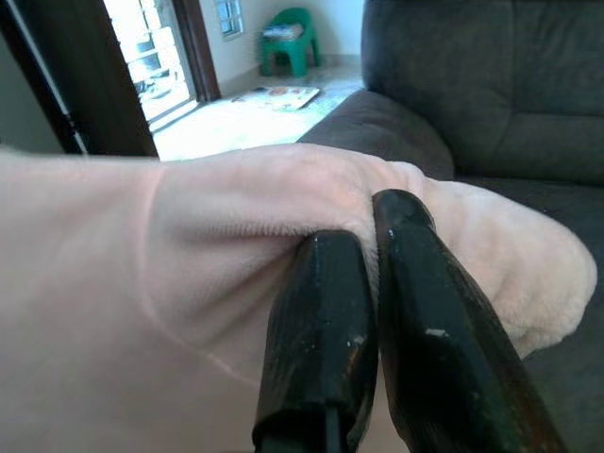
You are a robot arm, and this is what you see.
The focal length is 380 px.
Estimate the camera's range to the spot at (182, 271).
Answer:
About 8.8 centimetres from the camera.
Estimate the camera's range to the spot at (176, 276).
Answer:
About 8.9 centimetres from the camera.
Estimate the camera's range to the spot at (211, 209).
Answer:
About 8.6 centimetres from the camera.
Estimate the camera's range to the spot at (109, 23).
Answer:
About 88.5 centimetres from the camera.
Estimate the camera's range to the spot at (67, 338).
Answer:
About 10.0 centimetres from the camera.
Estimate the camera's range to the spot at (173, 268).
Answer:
About 9.0 centimetres from the camera.
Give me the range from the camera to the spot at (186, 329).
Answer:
Looks like 9.0 centimetres.
